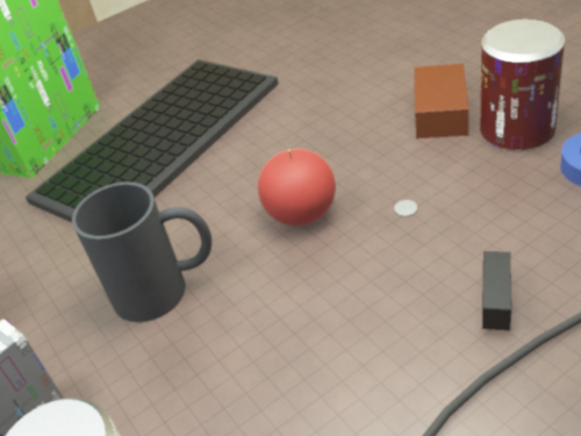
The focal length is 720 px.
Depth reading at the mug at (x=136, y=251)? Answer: About 58.1 centimetres
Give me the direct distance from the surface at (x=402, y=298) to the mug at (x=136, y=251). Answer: About 22.4 centimetres
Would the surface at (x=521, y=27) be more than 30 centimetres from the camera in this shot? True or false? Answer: True
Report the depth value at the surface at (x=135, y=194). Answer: About 61.8 centimetres
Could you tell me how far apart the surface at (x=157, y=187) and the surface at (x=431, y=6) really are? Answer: About 47.2 centimetres
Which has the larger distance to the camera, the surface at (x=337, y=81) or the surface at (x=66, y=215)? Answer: The surface at (x=337, y=81)
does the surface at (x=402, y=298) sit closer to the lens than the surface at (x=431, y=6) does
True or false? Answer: True
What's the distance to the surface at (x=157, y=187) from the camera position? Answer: About 75.7 centimetres
